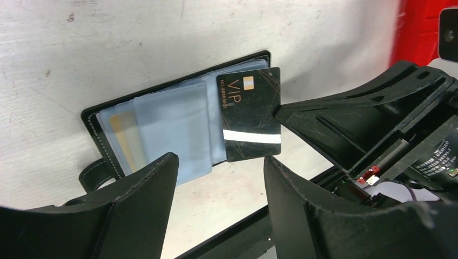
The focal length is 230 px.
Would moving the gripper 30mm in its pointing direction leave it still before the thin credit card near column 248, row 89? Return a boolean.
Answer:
true
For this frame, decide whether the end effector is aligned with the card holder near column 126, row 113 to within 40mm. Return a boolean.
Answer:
false
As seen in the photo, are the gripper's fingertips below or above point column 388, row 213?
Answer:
above
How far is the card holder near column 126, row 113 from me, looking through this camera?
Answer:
about 159mm
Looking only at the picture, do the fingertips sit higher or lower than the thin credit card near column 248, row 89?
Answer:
lower
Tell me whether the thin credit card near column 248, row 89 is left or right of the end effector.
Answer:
right
